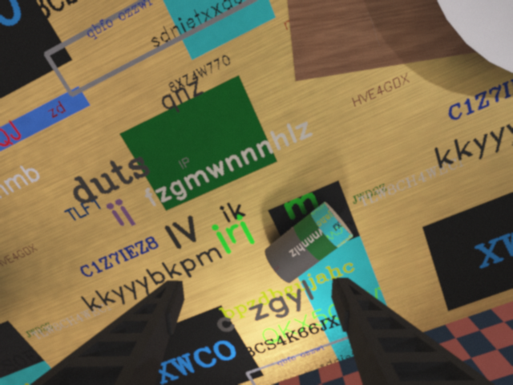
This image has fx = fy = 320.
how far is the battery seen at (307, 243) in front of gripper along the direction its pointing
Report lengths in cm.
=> 9.5 centimeters
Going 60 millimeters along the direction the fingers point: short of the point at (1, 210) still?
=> yes
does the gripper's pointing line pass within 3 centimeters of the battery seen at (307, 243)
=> no
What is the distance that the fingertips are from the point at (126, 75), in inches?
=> 6.9 inches
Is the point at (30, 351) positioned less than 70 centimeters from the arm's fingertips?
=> yes
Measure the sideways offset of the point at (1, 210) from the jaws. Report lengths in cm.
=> left by 20.4 centimeters
